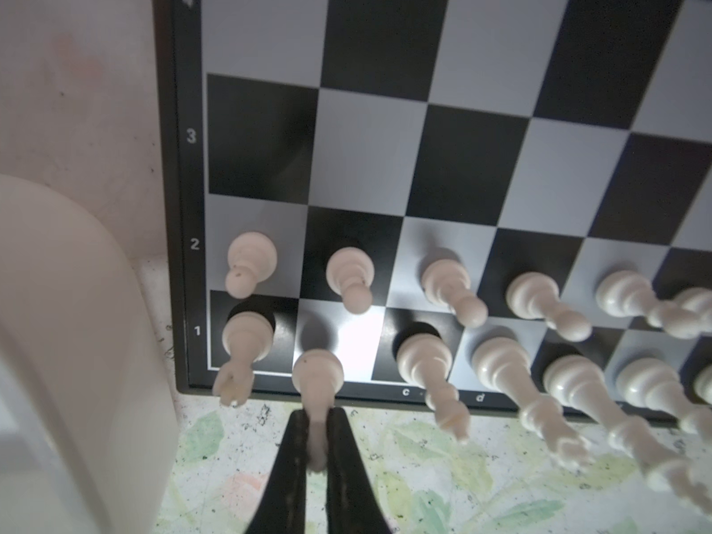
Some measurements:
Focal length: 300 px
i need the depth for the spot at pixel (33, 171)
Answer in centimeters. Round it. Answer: 9 centimeters.
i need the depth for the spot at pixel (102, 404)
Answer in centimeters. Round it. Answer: 7 centimeters.
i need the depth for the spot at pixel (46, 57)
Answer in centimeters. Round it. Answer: 8 centimeters.
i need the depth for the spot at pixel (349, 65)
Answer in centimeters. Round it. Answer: 8 centimeters.
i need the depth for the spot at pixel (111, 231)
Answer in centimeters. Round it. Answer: 10 centimeters.
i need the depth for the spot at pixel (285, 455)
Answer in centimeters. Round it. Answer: 8 centimeters.
